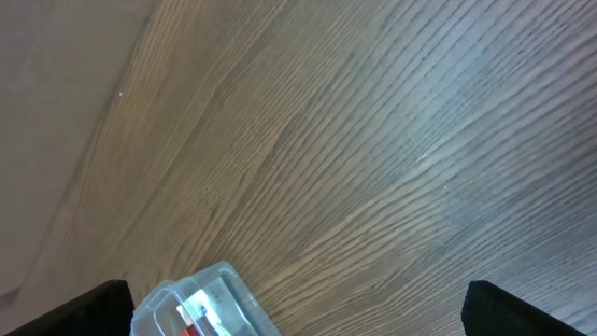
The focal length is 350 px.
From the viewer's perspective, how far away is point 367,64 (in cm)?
33.6

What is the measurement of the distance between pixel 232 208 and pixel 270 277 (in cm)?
10.1

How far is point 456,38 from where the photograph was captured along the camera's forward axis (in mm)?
295

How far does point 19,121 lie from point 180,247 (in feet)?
0.939

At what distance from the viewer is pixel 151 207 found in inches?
21.30

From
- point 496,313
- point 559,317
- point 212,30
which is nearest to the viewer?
point 496,313

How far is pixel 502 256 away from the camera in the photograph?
0.305 m

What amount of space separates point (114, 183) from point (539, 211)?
0.587m

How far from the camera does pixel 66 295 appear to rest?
74.7 cm

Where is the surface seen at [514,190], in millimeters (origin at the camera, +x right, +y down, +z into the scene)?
(180, 18, 292)

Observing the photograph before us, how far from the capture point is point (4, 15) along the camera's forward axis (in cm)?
36.7

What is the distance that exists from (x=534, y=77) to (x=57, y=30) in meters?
0.503

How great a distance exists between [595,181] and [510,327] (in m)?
0.263

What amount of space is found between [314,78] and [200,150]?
7.55 inches

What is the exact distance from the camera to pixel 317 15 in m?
0.352

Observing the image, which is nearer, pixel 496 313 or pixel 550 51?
pixel 496 313

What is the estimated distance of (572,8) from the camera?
255 mm

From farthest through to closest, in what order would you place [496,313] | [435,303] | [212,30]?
[212,30] → [435,303] → [496,313]

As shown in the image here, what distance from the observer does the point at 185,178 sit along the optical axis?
0.490 meters

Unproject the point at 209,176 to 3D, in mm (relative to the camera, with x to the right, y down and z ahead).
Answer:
(-120, 11, 466)

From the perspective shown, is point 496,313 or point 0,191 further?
point 0,191

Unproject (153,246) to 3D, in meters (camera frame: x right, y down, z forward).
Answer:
(-0.234, 0.126, 0.556)

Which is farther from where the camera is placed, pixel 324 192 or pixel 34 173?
pixel 34 173
